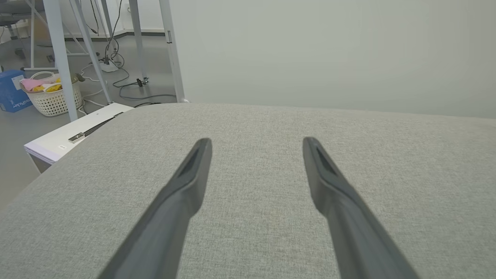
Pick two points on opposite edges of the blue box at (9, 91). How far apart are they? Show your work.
Actual span ≈ 23.0 cm
Edge pixels: (3, 71), (16, 111)
Apparent span = √((16 - 3)² + (111 - 71)²) = 42 px
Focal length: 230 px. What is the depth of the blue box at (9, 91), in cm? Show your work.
Distance = focal length × actual span / apparent span = 230 × 23.0 / 42 = 126.0 cm
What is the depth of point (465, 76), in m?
0.573
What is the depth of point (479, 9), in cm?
49.2
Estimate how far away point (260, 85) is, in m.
0.691
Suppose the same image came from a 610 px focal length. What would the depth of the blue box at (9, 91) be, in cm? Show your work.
Distance = focal length × actual span / apparent span = 610 × 23.0 / 42 = 334.0 cm
